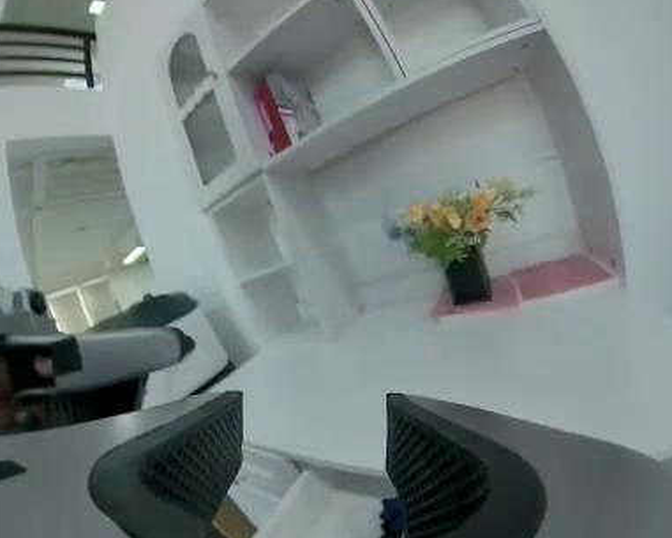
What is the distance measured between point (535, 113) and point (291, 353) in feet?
3.046

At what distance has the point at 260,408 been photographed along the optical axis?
1.719 ft

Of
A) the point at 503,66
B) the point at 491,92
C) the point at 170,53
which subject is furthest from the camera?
the point at 170,53

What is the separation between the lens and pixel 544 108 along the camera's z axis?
1.624 ft

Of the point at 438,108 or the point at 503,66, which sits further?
the point at 438,108

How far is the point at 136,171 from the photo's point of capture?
1.348 m

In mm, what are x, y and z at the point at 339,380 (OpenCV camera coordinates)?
(8, 233, 536)

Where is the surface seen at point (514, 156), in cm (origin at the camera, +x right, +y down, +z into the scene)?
(46.1, -28.6, 58.5)

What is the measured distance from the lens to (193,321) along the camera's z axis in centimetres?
101.1

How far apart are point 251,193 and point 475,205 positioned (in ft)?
1.973

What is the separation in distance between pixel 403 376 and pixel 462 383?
0.377 feet

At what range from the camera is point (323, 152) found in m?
0.711

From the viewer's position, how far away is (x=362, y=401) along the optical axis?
1.449 ft

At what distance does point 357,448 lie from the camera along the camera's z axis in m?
0.338

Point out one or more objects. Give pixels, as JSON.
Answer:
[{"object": "umbrella", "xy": [390, 523]}]

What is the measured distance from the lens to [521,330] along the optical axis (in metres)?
0.436

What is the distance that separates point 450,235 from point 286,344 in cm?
59.8

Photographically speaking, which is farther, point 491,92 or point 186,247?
point 186,247
